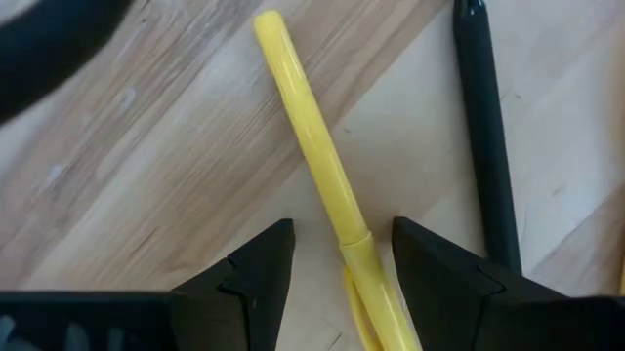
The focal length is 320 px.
What distance separates the yellow pen at (322, 166) from the camera in millimeters? Number only. 96
So how far away from us is the spot at pixel (357, 110) in this picture in millimeters? Number only. 100
In this picture, how far from the camera is the spot at pixel (96, 119) in millimeters? Number only. 100
How far would I have to move to get from the spot at pixel (151, 247) to the yellow pen at (322, 166) in a straight line in millimeters? Number only. 65
is the spot at pixel (183, 77) closer than 150 mm to the camera yes
What's the distance between the spot at pixel (357, 110) and the spot at pixel (338, 335) in millimeters? Number only. 80
